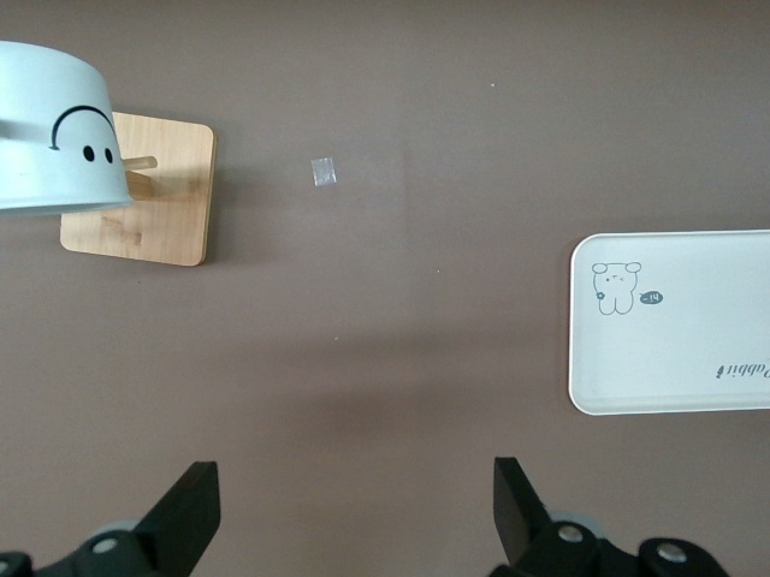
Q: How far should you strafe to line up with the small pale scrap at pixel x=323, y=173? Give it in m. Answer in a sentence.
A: The left/right gap between the gripper fingers and the small pale scrap at pixel x=323, y=173 measures 0.066 m to the left.
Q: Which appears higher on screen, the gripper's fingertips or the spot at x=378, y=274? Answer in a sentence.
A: In the image, the spot at x=378, y=274 appears higher than the gripper's fingertips.
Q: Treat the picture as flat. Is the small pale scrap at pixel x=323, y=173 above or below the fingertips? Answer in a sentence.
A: The small pale scrap at pixel x=323, y=173 appears above the fingertips in the picture.
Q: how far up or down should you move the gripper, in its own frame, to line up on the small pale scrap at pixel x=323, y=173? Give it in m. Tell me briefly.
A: Shift 0.167 m up.
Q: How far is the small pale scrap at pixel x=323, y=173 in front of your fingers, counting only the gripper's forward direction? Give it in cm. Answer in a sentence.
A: Along the tool axis, the small pale scrap at pixel x=323, y=173 sits beyond the tool tip by 38.5 cm.
